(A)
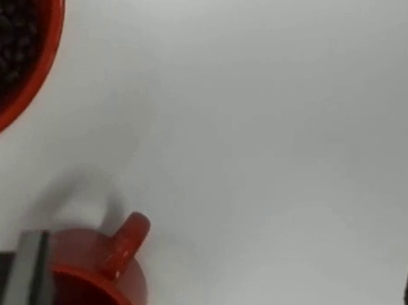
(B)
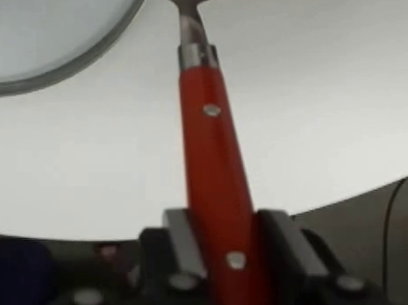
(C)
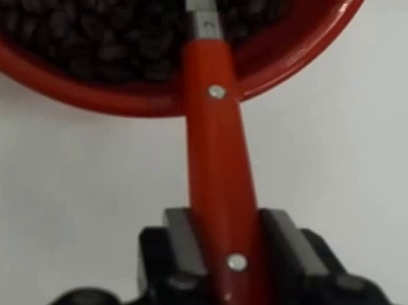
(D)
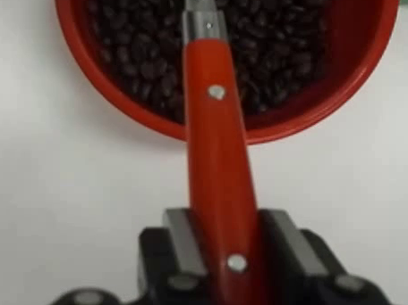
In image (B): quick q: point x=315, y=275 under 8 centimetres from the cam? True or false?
False.
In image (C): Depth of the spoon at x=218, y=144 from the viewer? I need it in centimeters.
16.6
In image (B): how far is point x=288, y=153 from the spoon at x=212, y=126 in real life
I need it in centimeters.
27.9
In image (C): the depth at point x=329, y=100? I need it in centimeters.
28.0
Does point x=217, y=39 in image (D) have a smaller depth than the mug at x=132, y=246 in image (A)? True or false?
True.
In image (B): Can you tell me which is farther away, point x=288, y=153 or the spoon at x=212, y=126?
point x=288, y=153
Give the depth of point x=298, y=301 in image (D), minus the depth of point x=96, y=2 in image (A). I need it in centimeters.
-23.0
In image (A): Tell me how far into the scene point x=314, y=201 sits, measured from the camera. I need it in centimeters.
38.4
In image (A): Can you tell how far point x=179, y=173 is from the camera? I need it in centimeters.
38.3
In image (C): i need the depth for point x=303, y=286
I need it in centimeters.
13.6
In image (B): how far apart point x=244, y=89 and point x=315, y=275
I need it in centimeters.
29.8
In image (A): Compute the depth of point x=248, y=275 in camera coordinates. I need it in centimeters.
39.2
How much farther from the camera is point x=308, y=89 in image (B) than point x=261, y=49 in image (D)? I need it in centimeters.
8.2
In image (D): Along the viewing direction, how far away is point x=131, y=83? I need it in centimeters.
33.1
